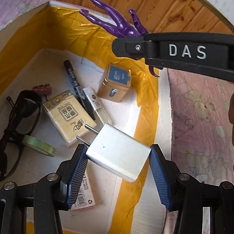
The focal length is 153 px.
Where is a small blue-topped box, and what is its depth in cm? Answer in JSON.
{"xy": [116, 83], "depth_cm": 25.2}
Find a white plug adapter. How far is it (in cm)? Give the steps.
Pixel: (119, 154)
Edges: (108, 171), (128, 135)
Span in the image = sqrt((128 - 108)^2 + (171 - 135)^2) = 41 px
Physical span: about 3.1 cm
Distance = focal length * physical span / span in the image = 153 * 3.1 / 41 = 11.6 cm
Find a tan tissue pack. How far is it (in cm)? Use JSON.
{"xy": [67, 115], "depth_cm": 21.6}
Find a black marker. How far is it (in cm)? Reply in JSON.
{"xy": [75, 83], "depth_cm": 26.3}
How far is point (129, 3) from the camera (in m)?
0.41
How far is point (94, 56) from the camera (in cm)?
28.4
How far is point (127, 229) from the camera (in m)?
0.14
